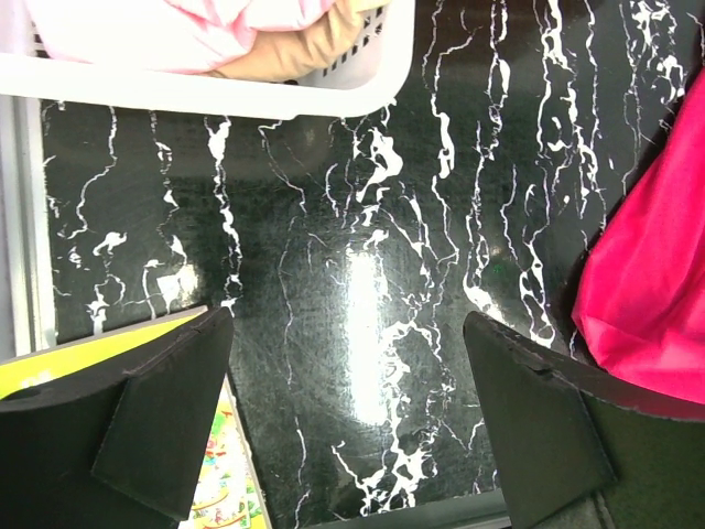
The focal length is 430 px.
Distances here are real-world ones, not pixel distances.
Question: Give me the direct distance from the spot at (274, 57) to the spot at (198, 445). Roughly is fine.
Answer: 24cm

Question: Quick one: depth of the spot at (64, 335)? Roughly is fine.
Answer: 29cm

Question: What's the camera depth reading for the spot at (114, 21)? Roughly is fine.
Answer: 24cm

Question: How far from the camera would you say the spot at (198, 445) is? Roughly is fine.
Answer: 12cm

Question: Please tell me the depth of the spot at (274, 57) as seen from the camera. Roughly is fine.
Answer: 27cm

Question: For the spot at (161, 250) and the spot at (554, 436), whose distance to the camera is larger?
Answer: the spot at (161, 250)

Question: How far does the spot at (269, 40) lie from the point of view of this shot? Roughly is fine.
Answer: 26cm

